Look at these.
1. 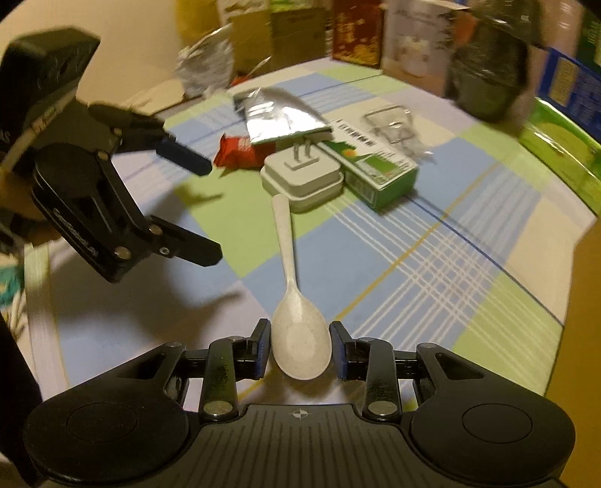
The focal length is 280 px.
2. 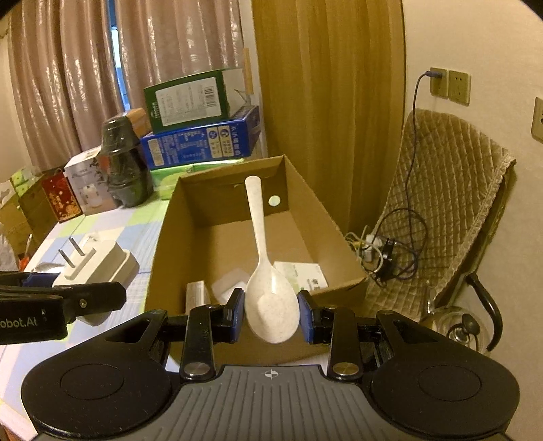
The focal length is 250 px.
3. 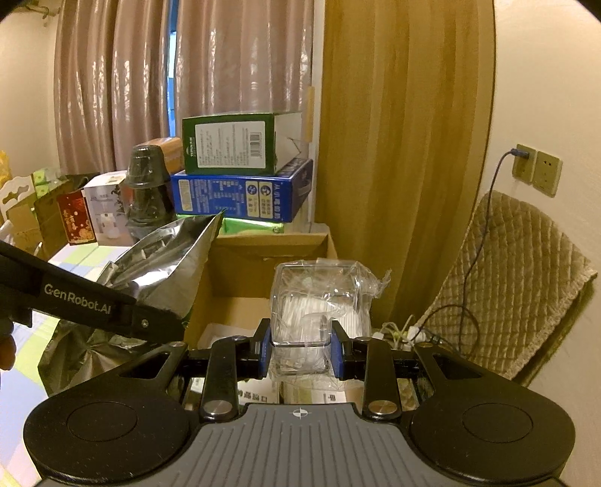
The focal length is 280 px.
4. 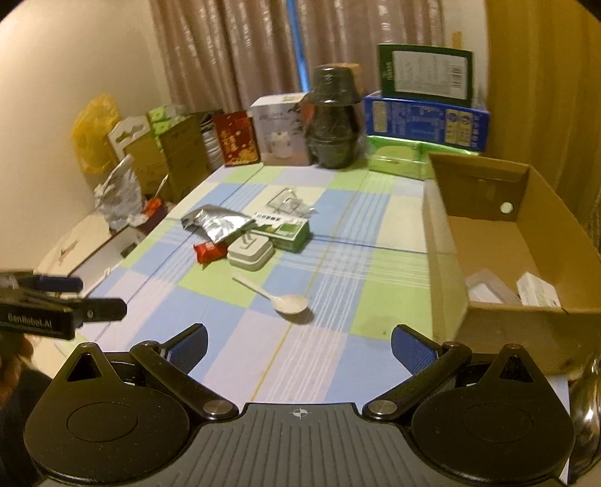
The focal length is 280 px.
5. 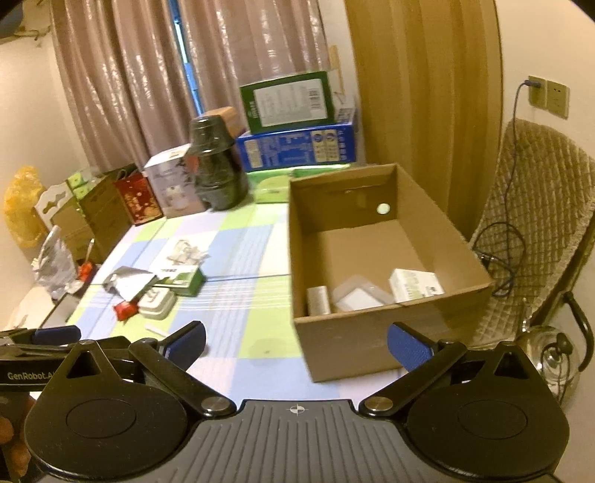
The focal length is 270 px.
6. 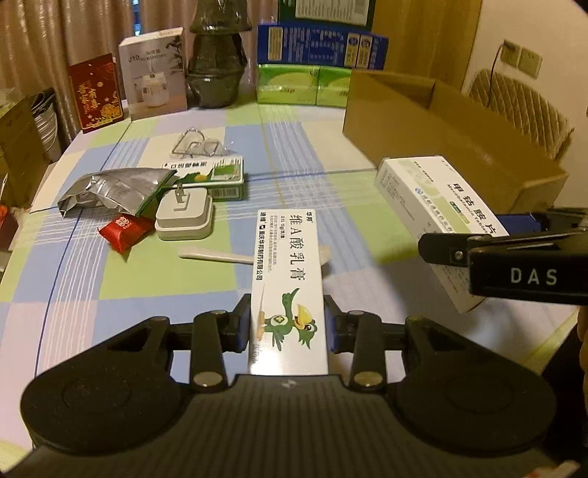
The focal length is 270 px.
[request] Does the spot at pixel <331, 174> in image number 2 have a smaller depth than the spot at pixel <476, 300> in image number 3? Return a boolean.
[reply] false
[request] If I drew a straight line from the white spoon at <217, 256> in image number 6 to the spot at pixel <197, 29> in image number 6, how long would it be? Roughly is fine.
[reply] ~45 cm
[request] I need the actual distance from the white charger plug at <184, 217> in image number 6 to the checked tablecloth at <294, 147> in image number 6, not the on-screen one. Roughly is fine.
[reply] ~24 cm
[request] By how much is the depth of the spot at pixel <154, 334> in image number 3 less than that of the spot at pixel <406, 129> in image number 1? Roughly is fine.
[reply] 15 cm
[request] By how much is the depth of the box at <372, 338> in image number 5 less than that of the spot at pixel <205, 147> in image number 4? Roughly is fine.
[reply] 125 cm
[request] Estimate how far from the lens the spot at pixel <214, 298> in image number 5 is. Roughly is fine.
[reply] ~50 cm
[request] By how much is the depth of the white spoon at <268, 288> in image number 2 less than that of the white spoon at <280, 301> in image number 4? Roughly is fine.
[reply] 25 cm
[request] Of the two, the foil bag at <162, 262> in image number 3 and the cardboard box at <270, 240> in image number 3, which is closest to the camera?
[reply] the foil bag
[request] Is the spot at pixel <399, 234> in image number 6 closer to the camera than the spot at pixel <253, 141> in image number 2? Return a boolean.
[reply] true
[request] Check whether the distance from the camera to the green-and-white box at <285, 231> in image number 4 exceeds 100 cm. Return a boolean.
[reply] false
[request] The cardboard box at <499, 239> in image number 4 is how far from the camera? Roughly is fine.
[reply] ~42 cm
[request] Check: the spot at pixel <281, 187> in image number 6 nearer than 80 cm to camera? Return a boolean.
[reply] true
